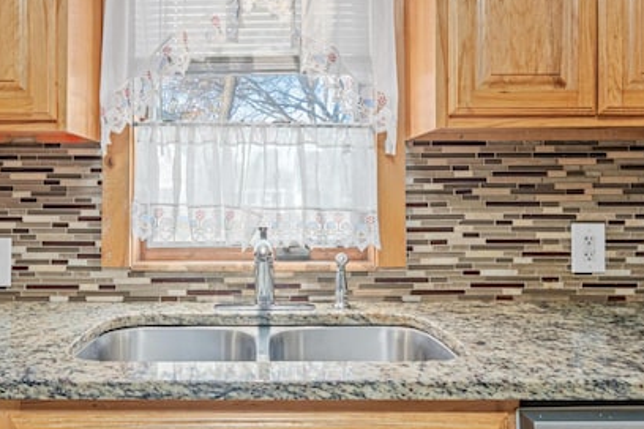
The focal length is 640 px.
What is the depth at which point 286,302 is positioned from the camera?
5.32 ft

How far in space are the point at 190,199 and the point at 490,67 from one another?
77cm

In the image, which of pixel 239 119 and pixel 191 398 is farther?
pixel 239 119

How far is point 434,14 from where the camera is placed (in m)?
1.41

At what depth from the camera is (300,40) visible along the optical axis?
1625 millimetres

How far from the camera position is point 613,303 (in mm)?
1680

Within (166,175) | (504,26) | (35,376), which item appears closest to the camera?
(35,376)

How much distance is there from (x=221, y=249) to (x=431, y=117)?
642mm

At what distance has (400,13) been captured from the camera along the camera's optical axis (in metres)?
1.69

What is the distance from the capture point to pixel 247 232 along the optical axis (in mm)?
1631

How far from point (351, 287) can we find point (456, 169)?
15.9 inches

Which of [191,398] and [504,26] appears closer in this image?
[191,398]

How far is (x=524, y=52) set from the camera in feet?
4.55

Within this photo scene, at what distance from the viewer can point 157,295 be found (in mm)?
1597

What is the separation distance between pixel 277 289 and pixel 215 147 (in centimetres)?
40

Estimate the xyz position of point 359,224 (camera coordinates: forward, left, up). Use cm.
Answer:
(165, -9, -3)

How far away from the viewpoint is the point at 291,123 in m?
1.67

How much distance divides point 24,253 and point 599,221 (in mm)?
1465

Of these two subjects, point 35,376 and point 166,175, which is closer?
point 35,376

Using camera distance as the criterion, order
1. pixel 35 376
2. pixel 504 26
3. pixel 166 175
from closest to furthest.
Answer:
pixel 35 376 → pixel 504 26 → pixel 166 175

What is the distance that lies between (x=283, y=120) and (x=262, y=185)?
18 centimetres

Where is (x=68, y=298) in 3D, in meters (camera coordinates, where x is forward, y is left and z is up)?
(1.57, 0.64, -0.21)

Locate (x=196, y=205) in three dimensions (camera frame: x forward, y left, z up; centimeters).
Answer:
(162, 32, 2)
